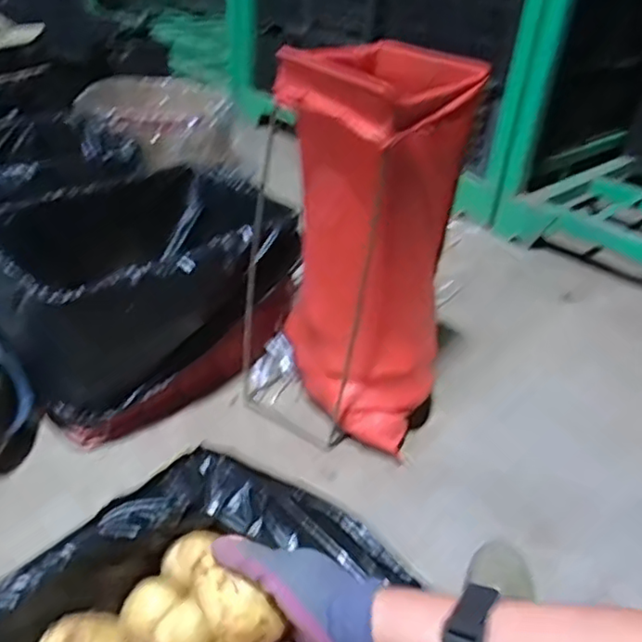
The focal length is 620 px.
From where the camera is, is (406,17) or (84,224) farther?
(406,17)

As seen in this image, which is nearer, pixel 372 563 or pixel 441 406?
pixel 372 563

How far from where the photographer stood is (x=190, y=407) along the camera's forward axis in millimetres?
1196

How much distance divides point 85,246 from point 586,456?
1.004m

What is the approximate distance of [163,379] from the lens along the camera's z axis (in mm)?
1045

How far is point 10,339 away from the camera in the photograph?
3.211 feet

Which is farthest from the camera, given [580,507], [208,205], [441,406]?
[208,205]

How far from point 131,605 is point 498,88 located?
5.169 feet

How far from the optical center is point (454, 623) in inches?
15.10

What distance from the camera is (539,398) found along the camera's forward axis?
1065mm

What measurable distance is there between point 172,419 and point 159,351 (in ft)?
0.741

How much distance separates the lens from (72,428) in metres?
1.016

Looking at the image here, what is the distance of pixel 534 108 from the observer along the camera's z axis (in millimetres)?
1653

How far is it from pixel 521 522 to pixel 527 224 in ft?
3.311

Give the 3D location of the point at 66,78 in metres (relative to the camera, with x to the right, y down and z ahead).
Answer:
(-0.877, -0.836, 2.126)

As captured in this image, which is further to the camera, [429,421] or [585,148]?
[585,148]

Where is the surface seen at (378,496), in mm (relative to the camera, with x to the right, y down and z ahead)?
(93, 287, 1007)

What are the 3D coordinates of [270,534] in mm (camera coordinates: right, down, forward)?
(-48, 204, 590)

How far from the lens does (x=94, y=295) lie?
0.901 m

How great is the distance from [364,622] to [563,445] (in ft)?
2.428

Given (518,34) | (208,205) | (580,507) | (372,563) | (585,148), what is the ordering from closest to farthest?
(372,563), (580,507), (208,205), (518,34), (585,148)

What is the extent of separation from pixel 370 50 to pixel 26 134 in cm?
95.3

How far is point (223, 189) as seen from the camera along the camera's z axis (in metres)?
1.241
